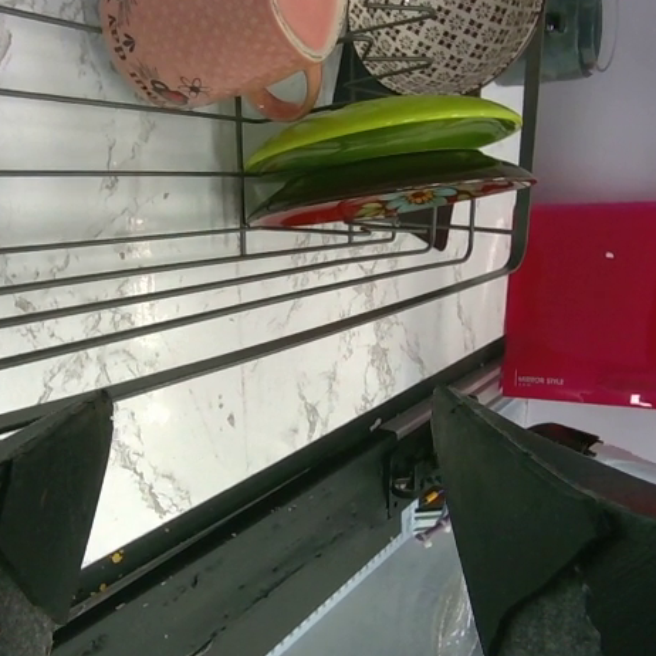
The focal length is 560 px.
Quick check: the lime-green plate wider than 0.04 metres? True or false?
false

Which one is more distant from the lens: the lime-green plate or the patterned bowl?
the patterned bowl

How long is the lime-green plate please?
0.12 metres

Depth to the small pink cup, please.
0.21 metres

